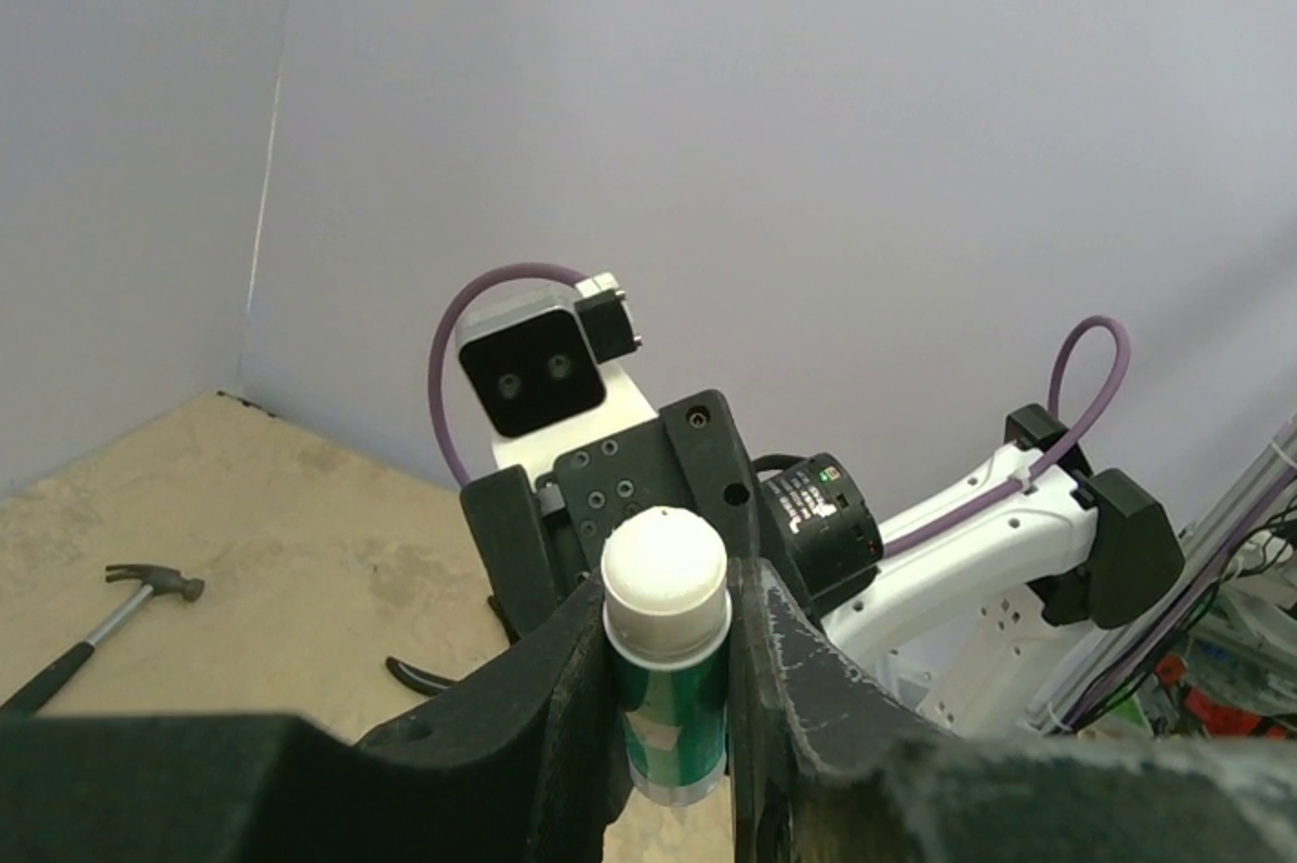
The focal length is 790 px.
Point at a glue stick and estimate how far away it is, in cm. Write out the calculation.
Position in the image: (667, 556)
Opposite edges: (614, 658), (725, 654)
Size in the image = sqrt((725 - 614)^2 + (658 - 654)^2) = 111 px
Real size ≈ 1.6 cm
Distance = focal length * real size / size in the image = 790 * 1.6 / 111 = 11.4 cm
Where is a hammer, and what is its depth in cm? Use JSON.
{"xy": [163, 581], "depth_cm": 61.6}
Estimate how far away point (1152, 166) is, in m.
0.674
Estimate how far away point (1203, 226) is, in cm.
68.9
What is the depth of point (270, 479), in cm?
77.3
